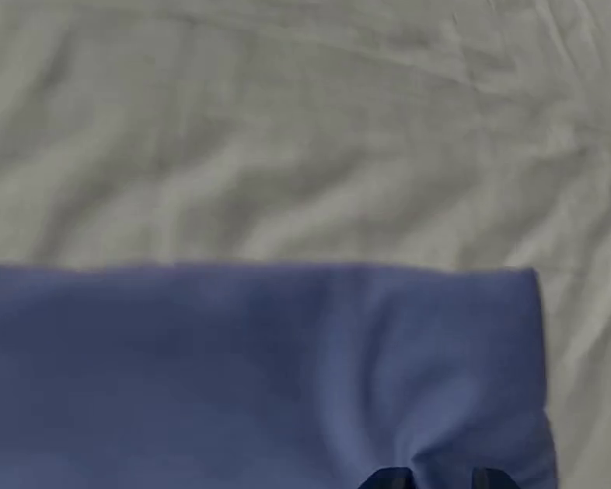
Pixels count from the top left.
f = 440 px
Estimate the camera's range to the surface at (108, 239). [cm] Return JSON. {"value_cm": 18.6}
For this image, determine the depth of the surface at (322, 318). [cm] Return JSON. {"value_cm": 18.6}
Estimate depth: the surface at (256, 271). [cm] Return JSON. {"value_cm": 19.0}
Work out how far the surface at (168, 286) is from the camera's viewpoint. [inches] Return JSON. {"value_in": 6.9}
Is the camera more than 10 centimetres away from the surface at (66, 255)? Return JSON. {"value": true}
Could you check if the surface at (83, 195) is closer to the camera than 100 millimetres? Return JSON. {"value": false}
